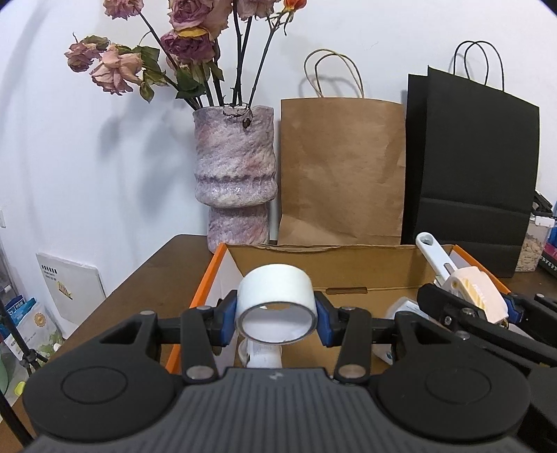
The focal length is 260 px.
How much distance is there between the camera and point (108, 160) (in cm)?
51.4

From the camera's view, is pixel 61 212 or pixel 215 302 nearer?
pixel 215 302

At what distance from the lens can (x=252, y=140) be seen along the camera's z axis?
1.130ft

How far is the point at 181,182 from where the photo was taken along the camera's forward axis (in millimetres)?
507

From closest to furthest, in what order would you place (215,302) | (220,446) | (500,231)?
1. (220,446)
2. (215,302)
3. (500,231)

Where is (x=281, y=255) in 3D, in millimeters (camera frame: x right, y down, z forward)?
(5, 28, 322)

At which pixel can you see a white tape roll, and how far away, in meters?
[276, 301], 0.117 meters

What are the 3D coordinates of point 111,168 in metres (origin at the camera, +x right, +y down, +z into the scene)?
(-0.400, -0.155, 0.520)

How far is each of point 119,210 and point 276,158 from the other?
417 mm

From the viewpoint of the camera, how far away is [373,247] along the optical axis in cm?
31.7

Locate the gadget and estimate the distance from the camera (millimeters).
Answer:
[473, 292], 113 millimeters

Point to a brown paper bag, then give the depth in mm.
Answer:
(343, 171), 385 mm

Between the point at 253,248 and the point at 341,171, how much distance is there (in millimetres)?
184

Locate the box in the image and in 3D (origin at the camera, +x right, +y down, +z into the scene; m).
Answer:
(400,270), at (0.171, 0.052, 0.330)

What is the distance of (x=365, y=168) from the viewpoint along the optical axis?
1.229 feet

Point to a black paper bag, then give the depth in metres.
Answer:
[473,171], 0.306 metres

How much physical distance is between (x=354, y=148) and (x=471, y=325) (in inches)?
13.14

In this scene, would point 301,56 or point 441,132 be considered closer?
point 441,132

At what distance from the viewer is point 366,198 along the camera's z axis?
38.4 centimetres

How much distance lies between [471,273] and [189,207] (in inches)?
20.03

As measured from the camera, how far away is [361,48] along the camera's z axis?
14.04 inches

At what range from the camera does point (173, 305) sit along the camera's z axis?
12.11 inches
